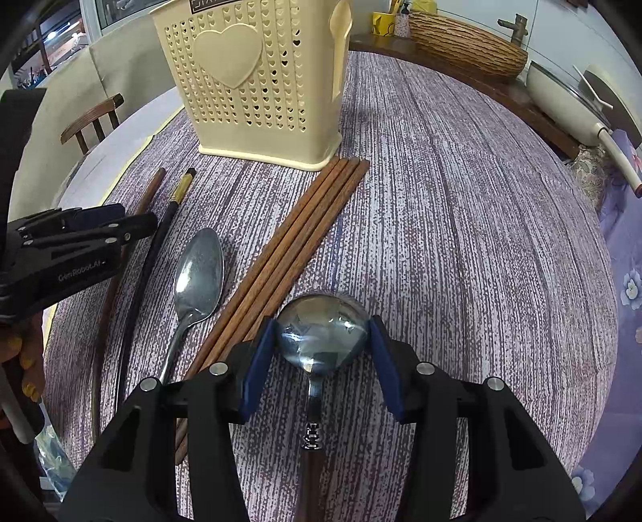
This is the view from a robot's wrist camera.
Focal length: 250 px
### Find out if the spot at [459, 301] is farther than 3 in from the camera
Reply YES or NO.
YES

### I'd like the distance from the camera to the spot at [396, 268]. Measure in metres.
0.144 m

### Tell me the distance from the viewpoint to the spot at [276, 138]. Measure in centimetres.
16.9 cm

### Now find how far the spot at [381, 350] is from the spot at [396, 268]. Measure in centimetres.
6.2 cm

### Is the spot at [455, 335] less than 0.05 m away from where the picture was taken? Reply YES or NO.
NO

